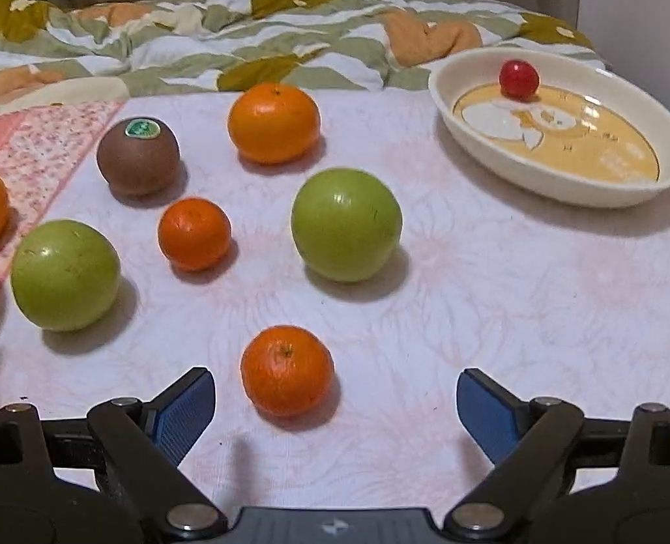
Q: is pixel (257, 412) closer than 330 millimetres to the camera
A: yep
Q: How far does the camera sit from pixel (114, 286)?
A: around 213 millimetres
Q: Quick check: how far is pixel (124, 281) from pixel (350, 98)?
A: around 229 millimetres
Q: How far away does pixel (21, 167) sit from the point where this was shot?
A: around 326 millimetres
